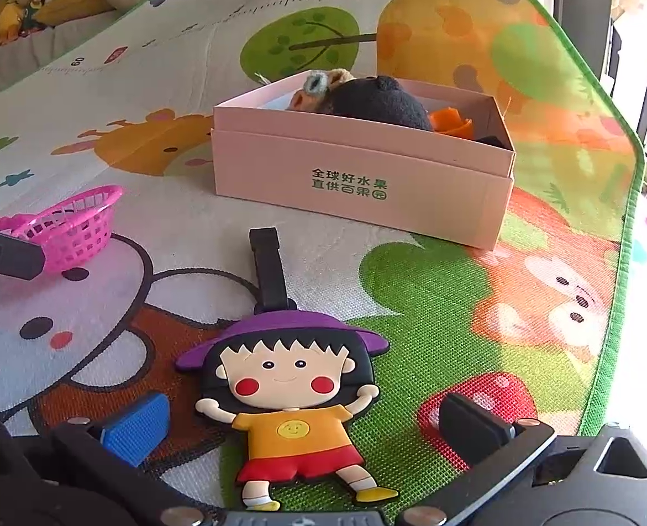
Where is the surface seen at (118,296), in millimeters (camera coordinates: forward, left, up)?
(200, 109, -17)

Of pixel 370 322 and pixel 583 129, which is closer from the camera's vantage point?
pixel 370 322

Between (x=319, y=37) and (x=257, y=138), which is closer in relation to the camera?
(x=257, y=138)

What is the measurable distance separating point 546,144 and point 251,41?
39.9 centimetres

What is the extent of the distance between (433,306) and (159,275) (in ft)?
0.490

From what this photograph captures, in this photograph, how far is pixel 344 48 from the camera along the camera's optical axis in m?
0.457

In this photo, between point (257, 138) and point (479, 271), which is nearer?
point (479, 271)

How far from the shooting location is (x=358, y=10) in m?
0.463

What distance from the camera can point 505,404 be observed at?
0.515 feet

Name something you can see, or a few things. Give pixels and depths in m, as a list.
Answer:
- cartoon girl luggage tag (289, 395): 0.149 m

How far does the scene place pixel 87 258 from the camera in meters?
0.219

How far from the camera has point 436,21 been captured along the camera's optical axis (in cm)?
42.8

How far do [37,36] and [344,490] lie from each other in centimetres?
164.9

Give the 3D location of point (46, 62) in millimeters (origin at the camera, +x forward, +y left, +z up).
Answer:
(1066, 939, 722)

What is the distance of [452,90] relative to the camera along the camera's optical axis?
0.379 metres

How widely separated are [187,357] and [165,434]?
0.142 ft

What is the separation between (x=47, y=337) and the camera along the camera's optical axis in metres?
0.171

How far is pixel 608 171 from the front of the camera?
36.7 cm
